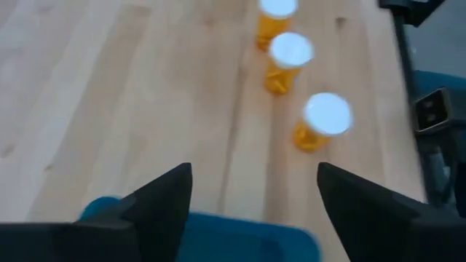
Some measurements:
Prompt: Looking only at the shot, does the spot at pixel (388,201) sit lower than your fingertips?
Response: Yes.

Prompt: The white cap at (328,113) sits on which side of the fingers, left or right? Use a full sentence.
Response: To bring the tool in line with the white cap at (328,113), nudge it right.

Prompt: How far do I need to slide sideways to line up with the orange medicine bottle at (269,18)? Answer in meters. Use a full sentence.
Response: Compared with the fingertips, the orange medicine bottle at (269,18) sits off to the side by 0.031 meters right.

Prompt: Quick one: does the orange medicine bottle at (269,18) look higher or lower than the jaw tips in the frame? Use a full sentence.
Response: The orange medicine bottle at (269,18) is higher in the frame.

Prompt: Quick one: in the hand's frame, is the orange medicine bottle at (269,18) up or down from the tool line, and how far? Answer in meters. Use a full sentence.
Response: The TCP, moving up or down in the end effector's frame to center on the orange medicine bottle at (269,18), needs to go 0.089 meters up.

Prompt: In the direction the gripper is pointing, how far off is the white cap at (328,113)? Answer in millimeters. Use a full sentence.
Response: Along the tool axis, the white cap at (328,113) sits beyond the tool tip by 121 millimeters.

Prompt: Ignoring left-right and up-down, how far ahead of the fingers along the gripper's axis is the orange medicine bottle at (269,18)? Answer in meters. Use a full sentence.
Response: Measured along the approach axis, the fingertips are short of the orange medicine bottle at (269,18) by 0.214 meters.

